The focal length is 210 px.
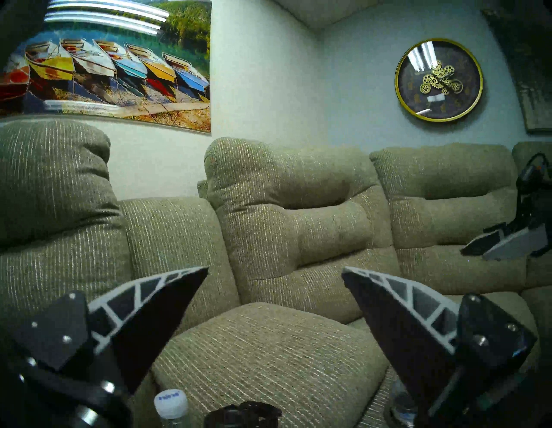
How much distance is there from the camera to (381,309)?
0.079 m

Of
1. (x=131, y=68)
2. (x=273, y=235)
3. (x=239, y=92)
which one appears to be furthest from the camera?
(x=239, y=92)

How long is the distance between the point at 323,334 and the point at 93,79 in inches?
42.13

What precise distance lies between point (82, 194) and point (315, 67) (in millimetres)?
1931

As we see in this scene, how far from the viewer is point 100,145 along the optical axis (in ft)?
1.343

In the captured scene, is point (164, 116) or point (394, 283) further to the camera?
point (164, 116)

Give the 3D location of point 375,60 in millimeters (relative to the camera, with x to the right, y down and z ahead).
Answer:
(751, -1139, 1391)

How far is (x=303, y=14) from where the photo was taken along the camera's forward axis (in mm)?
1490

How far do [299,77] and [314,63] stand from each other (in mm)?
343

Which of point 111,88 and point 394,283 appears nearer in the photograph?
point 394,283

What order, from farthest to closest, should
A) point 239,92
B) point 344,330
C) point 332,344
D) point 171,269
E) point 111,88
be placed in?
point 239,92 → point 111,88 → point 171,269 → point 344,330 → point 332,344

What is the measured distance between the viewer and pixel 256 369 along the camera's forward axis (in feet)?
0.914

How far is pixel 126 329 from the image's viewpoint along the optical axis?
0.059m

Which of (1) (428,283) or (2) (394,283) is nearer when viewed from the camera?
(2) (394,283)

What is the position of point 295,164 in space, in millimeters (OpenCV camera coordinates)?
(74, -166, 724)

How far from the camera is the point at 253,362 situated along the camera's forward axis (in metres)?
0.294

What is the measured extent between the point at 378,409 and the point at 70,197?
2.034ft

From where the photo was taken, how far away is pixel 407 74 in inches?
48.45

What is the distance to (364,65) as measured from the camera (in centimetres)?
144.6

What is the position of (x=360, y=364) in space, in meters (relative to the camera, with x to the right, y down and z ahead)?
(0.130, 0.229, 0.284)

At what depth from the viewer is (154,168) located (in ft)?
2.632

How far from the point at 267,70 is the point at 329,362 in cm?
149.9

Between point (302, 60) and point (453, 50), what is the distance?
109.0cm
